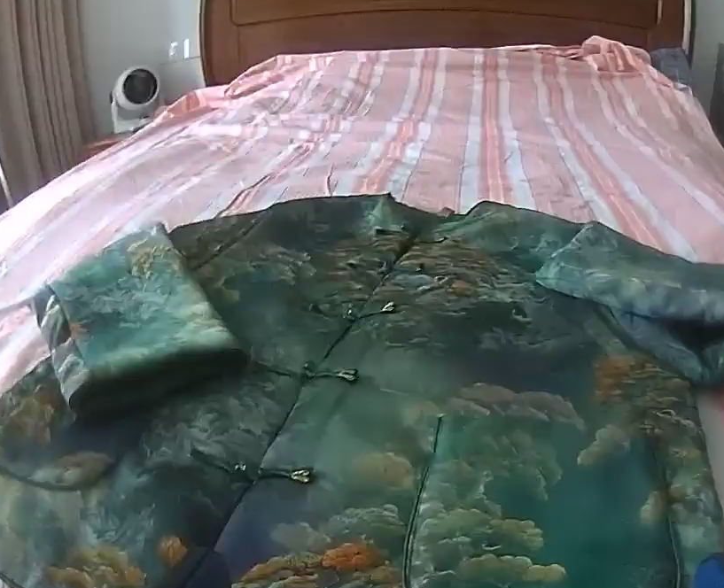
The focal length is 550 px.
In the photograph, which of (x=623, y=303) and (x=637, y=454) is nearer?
(x=637, y=454)

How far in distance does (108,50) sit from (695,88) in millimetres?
2527

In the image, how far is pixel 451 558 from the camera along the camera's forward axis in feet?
0.814

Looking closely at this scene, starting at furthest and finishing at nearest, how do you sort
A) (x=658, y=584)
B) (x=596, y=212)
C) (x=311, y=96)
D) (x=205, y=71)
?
(x=205, y=71) → (x=311, y=96) → (x=596, y=212) → (x=658, y=584)

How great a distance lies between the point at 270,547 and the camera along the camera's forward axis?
268 mm

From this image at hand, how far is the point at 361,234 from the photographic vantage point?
0.646 meters

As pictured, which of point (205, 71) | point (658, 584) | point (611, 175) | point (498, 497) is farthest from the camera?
point (205, 71)

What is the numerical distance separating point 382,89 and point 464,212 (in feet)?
3.155

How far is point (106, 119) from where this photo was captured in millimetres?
2343

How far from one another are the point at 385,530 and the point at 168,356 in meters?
0.219

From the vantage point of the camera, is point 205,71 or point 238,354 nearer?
point 238,354

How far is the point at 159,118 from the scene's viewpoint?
1.854m

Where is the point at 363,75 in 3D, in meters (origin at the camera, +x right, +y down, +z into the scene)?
(-0.017, -0.694, 1.637)

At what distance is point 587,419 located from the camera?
0.324 m

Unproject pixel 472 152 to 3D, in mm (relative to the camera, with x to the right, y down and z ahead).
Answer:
(204, -279, 1022)

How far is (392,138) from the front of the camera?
1.152 m

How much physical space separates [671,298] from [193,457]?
380 millimetres

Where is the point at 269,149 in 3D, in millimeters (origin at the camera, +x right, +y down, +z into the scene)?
(-202, -312, 1133)

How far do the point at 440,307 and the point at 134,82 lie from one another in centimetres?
218.3

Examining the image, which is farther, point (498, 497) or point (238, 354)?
point (238, 354)

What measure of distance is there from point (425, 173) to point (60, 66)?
2074mm

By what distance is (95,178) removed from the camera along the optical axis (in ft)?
3.396

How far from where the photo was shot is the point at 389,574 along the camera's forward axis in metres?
0.246
